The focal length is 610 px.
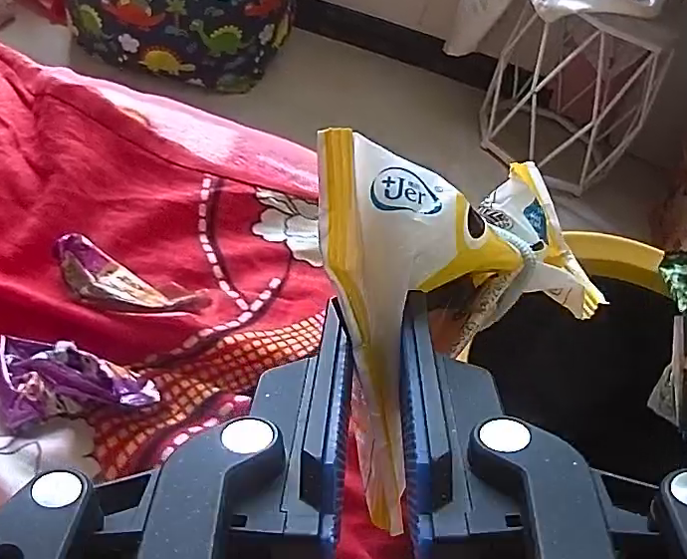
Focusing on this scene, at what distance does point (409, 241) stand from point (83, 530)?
76 mm

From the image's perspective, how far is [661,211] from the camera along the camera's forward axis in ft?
4.105

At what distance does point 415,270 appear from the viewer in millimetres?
116

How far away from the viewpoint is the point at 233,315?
28.9cm

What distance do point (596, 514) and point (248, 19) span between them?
121.8cm

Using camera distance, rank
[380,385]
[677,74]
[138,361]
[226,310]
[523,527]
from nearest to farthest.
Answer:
1. [523,527]
2. [380,385]
3. [138,361]
4. [226,310]
5. [677,74]

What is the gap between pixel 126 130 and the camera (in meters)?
0.320

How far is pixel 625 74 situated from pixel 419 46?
1.774 feet

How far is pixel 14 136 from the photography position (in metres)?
0.309

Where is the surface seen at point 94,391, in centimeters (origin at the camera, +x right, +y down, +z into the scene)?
(-9.6, 4.6, 22.2)

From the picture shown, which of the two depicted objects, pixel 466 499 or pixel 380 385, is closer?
pixel 466 499

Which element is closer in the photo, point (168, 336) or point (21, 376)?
point (21, 376)

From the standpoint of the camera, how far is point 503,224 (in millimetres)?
154

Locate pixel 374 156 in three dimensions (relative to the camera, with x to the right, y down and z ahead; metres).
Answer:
(0.006, -0.023, 0.112)

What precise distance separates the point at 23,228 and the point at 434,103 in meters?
1.256

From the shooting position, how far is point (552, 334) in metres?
0.380

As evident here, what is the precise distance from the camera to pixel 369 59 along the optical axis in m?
1.468

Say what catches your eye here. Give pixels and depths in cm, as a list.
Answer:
- yellow-white wrapper [399,237]: 11.4 cm
